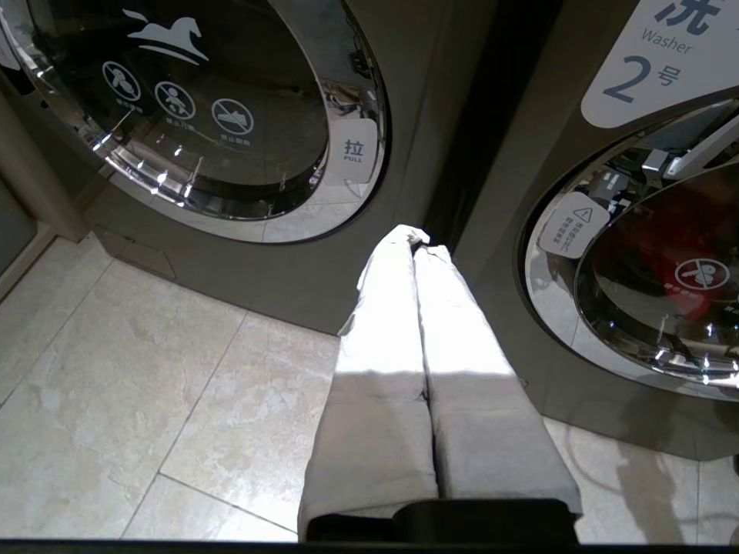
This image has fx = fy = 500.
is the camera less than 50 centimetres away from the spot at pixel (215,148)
Nope

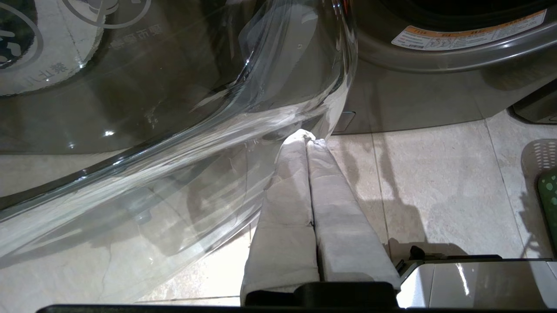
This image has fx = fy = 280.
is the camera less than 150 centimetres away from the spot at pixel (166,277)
Yep

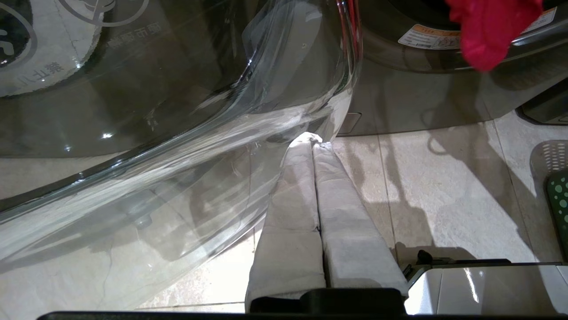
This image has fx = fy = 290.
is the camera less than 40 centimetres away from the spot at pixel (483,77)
Nope

